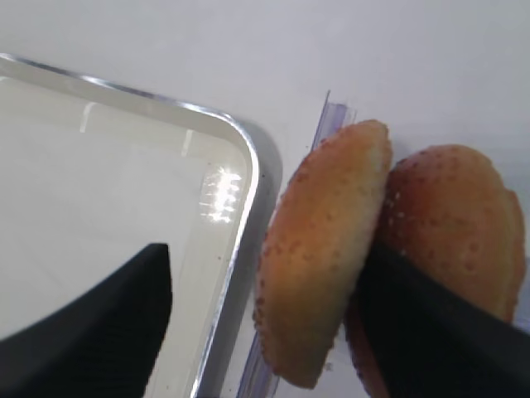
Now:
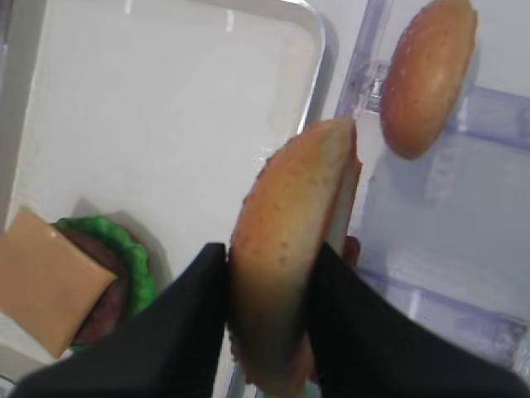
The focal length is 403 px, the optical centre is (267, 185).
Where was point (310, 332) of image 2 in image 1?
on the gripper
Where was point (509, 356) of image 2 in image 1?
out of view
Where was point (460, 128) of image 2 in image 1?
hidden
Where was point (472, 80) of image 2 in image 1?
hidden
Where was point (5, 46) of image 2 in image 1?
out of view
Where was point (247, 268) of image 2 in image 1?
moved
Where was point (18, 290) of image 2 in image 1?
out of view
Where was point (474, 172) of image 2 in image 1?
hidden
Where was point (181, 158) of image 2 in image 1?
hidden
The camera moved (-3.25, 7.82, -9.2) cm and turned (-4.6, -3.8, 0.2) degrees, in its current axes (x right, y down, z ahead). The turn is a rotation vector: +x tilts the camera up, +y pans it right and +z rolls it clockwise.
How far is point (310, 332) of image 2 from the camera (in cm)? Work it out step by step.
In image 1: it moves with the camera, so can't triangulate
Depth by eye ~ 11.2 cm
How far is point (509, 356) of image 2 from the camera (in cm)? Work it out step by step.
In image 1: out of view, so can't triangulate
Depth by eye ~ 28.8 cm
